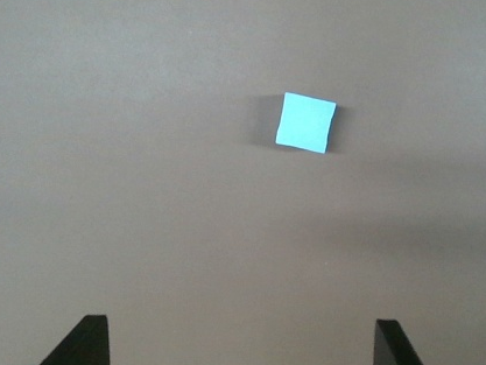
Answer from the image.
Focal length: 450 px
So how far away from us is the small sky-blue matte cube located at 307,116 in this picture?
That's 52.4cm.
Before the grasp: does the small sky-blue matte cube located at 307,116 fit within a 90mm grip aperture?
yes
